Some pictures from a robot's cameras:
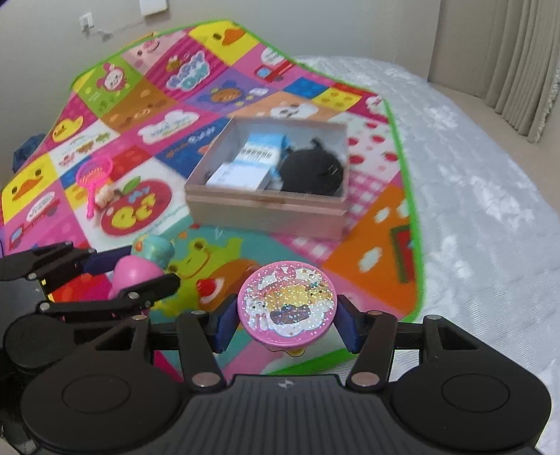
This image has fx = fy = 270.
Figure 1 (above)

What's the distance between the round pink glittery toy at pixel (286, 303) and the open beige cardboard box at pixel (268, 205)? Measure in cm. roughly 20.4 centimetres
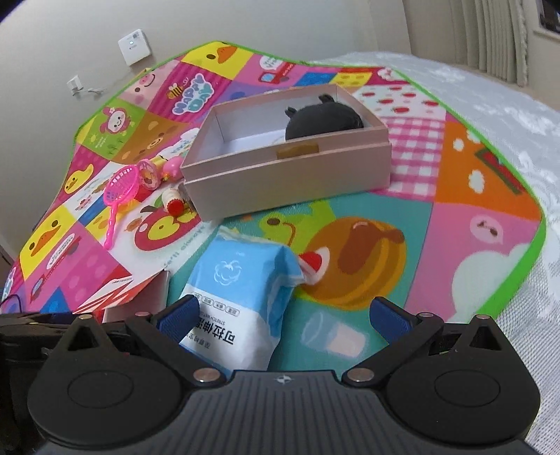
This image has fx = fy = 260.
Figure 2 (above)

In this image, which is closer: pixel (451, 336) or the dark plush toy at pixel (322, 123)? pixel (451, 336)
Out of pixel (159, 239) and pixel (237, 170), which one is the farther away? pixel (159, 239)
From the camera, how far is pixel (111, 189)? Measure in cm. roughly 38.3 centimetres
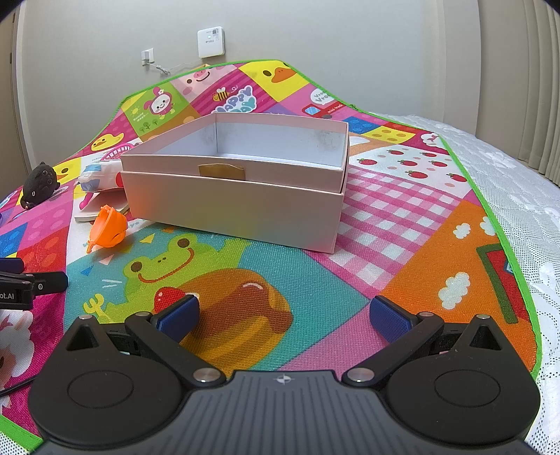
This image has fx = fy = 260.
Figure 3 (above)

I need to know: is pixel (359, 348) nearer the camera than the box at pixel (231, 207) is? yes
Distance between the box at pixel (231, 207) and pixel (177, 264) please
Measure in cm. roughly 6.2 centimetres
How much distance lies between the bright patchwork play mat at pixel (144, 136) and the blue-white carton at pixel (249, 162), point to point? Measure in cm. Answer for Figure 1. roughly 35.0 centimetres
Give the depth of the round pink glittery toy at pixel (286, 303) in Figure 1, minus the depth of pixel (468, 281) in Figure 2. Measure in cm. -3.4 centimetres
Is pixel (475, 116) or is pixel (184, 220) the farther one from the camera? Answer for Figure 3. pixel (475, 116)
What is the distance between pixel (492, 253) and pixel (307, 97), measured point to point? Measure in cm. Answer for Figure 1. roughly 55.8 centimetres
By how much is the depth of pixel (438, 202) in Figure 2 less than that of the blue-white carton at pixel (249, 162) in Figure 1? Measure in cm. 16.5 centimetres
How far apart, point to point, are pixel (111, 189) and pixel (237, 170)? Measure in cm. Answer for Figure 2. roughly 30.6 centimetres
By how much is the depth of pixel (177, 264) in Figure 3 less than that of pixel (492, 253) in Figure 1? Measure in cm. 12.3 centimetres
